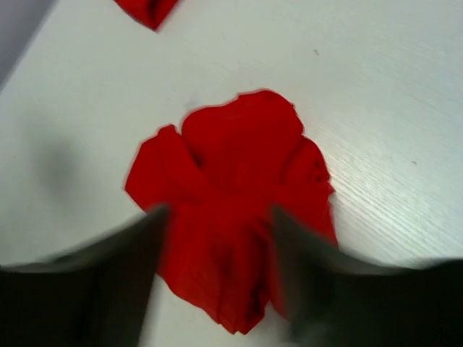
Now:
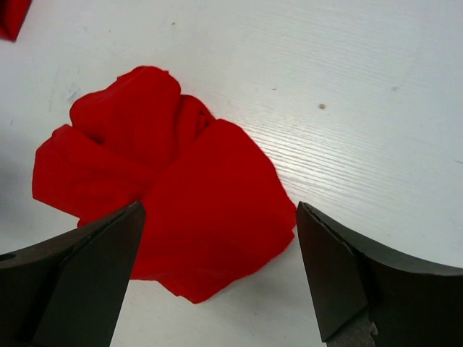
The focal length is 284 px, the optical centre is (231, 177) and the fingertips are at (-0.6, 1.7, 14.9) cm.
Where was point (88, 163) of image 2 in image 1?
[182, 180]
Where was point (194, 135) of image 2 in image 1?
[302, 187]
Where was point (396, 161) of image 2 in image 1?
out of view
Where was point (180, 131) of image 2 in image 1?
[287, 179]
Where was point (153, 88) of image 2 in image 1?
[274, 124]
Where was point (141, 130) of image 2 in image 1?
[246, 166]
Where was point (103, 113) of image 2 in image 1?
[215, 137]
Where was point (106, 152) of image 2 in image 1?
[202, 178]
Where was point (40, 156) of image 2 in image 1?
[142, 152]
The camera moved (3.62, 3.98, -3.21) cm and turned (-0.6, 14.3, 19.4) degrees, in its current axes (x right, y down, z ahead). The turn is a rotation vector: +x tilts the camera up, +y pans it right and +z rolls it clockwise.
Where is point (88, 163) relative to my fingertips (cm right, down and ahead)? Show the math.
Match in image 1: (182, 180)
Lens distortion: small
With the camera's turn undone = (182, 180) rotated by (0.6, -14.3, -19.4) degrees = (109, 207)
Shift in y = 207 − 163 = 44 px
Pixels from centre = 207 − 177 = 30 px
Depth = (focal length × move down − pixels from centre × move ahead) / shift = (284 × 3.98 − 30 × (-3.21)) / 44 = (1130.32 − (-96.3)) / 44 = 1226.62 / 44 = 27.9 cm
Right of the camera ≈ -14.1 cm
Down from the camera ≈ -1.5 cm
From the fingertips = (right, down, depth) − fingertips = (-14.1, -1.5, 27.9) − (-0.6, 1.7, 14.9) = (-13.5, -3.2, 13.0) cm
If I closed now, would that point be between the fingertips? no
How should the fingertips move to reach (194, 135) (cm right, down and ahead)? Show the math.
Match in image 1: (302, 187)
Lens distortion: small
With the camera's turn undone = (302, 187) rotated by (0.6, -14.3, -19.4) degrees = (230, 172)
Shift in y = 172 − 135 = 37 px
Pixels from centre = 172 − 177 = -5 px
Depth = (focal length × move down − pixels from centre × move ahead) / shift = (284 × 3.98 − (-5) × (-3.21)) / 37 = (1130.32 − 16.05) / 37 = 1114.27 / 37 = 30.1 cm
Right of the camera = (x − centre x) × depth / focal length = (194 − 231) × 30.1 / 284 = -3.9 cm
Down from the camera = (y − centre y) × depth / focal length = (135 − 177) × 30.1 / 284 = -4.5 cm
From the fingertips = (right, down, depth) − fingertips = (-3.9, -4.5, 30.1) − (-0.6, 1.7, 14.9) = (-3.3, -6.2, 15.2) cm
If I closed now, would that point be between the fingertips? no
